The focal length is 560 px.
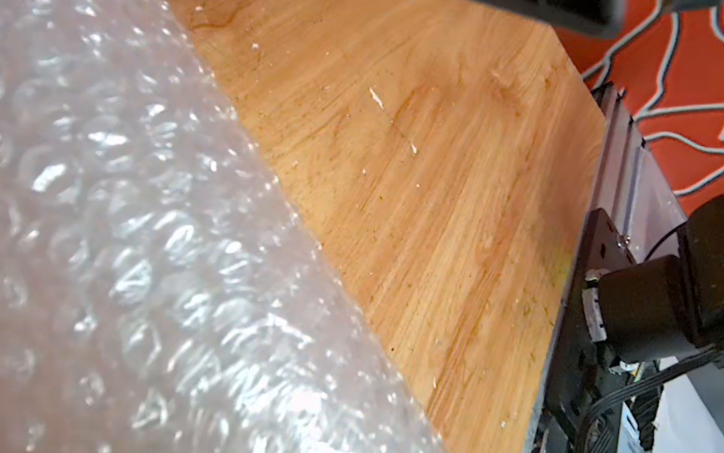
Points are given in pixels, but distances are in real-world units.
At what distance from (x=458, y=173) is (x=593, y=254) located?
156 mm

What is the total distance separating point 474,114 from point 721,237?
0.543 feet

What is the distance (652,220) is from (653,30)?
0.192 m

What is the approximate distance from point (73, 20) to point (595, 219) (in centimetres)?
42.4

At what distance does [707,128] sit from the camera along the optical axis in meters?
0.614

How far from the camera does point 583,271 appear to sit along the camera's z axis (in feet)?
1.343

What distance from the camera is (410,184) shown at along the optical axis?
11.93 inches

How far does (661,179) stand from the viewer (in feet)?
2.112

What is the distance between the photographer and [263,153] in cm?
24.0

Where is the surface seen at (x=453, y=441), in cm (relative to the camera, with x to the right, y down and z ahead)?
(4.5, 9.6, 26.4)

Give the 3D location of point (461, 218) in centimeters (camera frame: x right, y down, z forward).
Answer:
(6.0, -0.4, 32.8)

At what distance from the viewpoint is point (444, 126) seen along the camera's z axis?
0.348 m

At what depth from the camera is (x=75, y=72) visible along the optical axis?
0.111 m

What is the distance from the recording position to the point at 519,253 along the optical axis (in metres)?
0.361

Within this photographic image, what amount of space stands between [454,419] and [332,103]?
0.514ft

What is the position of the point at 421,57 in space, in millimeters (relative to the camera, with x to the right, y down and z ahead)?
(39, -100, 353)

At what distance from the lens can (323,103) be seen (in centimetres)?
27.6
